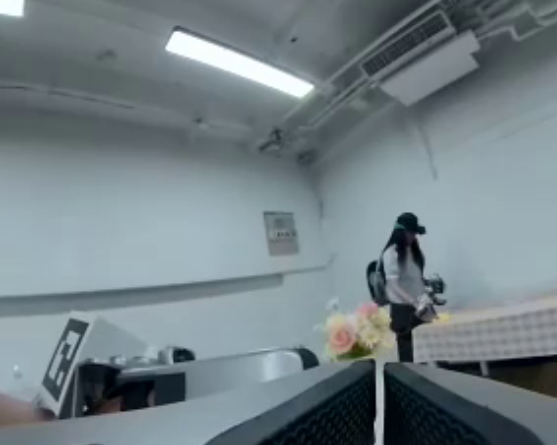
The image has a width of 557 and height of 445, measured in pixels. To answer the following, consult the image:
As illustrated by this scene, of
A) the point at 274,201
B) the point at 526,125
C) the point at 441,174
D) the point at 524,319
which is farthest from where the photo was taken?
the point at 274,201

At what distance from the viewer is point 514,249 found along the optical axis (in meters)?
1.914

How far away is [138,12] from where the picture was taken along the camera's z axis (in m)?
1.826

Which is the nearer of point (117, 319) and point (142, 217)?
point (117, 319)

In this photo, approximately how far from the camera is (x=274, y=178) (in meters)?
3.668

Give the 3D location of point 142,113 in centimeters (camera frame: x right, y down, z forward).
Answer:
(-133.3, -100.6, 280.1)

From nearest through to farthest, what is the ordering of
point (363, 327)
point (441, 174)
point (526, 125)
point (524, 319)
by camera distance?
1. point (363, 327)
2. point (524, 319)
3. point (526, 125)
4. point (441, 174)

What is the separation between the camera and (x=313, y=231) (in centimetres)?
373.0

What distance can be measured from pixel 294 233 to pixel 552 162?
9.204ft

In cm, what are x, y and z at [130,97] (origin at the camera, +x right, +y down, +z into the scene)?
(-134.2, -105.7, 253.9)

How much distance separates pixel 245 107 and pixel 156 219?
4.842 ft

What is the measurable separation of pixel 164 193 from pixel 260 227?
1052 mm

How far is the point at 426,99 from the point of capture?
2.667 m

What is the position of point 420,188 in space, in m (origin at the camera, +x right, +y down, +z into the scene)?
(1.401, -0.352, 2.709)

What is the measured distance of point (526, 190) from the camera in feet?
6.023

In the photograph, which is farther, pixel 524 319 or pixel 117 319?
pixel 117 319

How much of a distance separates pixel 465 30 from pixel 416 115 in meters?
1.084

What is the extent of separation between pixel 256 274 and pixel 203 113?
5.538 feet

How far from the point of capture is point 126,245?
2573 millimetres

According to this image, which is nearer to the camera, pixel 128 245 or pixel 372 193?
pixel 128 245

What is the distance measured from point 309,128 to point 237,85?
0.899 meters

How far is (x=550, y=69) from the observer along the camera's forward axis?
5.248ft

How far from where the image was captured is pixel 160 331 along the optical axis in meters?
2.518
